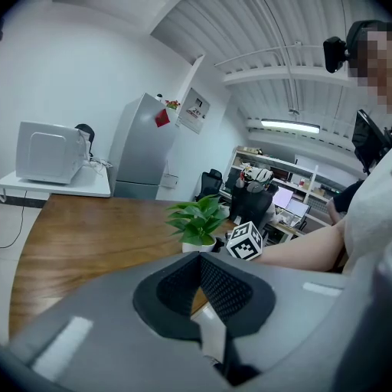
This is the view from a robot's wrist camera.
Q: Would you say point [165, 202] is behind the plant at [198, 222], depth-wise, from the camera's view? Yes or no?
A: yes
Q: What's the distance from my viewpoint to point [287, 218]? Answer in a sentence.
A: The photo places point [287, 218] at a depth of 1.33 meters.
Q: Which one is closer up, point [255, 259] or point [279, 163]? Answer in a sentence.
A: Looking at point [255, 259] and point [279, 163], what sits nearer the lens is point [255, 259].
Q: Is point [182, 267] or is point [198, 213] the farther one from the camera? Answer in a sentence.
A: Of point [182, 267] and point [198, 213], the more distant from the viewpoint is point [198, 213].
Q: From the camera, how far is point [120, 141]? Answer in a sentence.
A: In camera coordinates, point [120, 141] has a depth of 0.96 meters.
